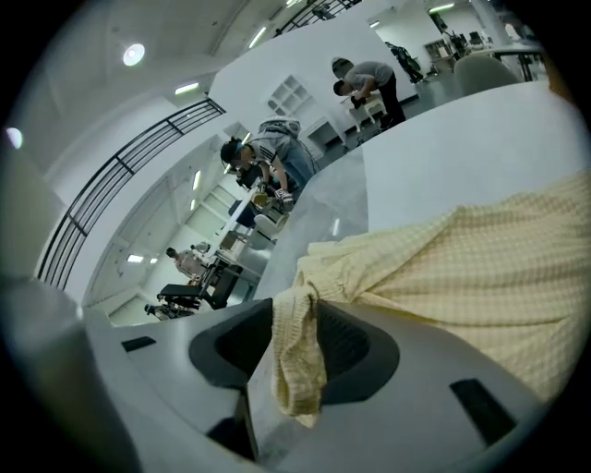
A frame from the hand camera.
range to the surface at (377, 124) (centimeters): 203.9
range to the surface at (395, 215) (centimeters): 15.3
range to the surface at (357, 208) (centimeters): 21.0
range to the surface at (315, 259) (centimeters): 16.4
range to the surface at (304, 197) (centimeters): 38.6
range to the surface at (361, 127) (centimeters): 241.4
